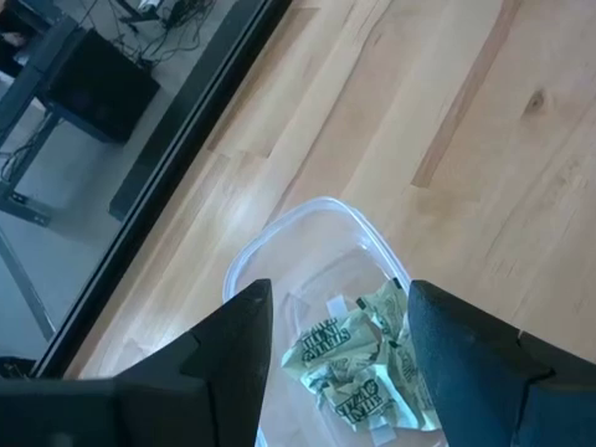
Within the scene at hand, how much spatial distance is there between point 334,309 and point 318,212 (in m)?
0.069

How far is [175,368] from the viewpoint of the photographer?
0.061 m

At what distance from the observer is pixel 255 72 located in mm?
389

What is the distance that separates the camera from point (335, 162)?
0.929 ft

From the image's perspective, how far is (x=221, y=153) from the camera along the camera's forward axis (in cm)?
36.7

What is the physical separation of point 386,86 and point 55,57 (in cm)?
240.0

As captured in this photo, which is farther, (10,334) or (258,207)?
(10,334)

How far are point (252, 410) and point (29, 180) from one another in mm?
3393

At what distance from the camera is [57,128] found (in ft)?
9.530

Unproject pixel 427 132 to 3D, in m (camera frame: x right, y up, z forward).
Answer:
(0.081, 0.057, 0.251)

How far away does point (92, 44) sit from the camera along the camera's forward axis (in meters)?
2.088

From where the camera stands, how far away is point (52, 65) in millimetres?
2096

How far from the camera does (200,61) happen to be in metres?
2.208

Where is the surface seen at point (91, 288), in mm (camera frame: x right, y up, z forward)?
(-187, -59, 364)

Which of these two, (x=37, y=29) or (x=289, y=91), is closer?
(x=289, y=91)

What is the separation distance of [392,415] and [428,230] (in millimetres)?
98

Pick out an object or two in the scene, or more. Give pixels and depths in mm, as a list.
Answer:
- wider bin [291,242]: 276 mm

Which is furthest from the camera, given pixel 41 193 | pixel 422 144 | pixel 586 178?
pixel 41 193
